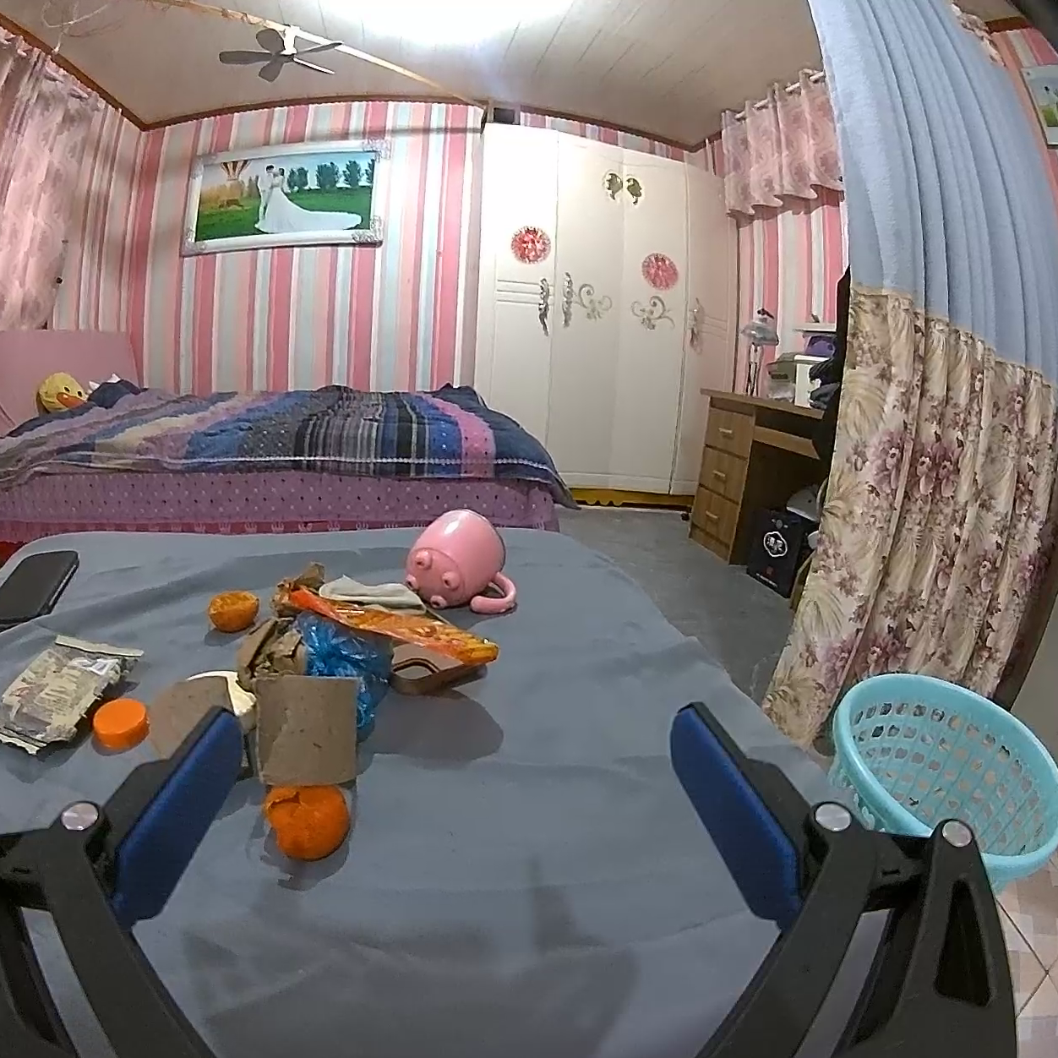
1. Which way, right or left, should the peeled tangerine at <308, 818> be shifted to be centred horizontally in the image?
Right
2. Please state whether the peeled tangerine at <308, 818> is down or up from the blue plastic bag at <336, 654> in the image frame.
Down
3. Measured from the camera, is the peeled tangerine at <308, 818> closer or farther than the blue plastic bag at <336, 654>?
Closer
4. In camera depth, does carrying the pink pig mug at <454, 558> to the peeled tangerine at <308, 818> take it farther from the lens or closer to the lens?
Closer
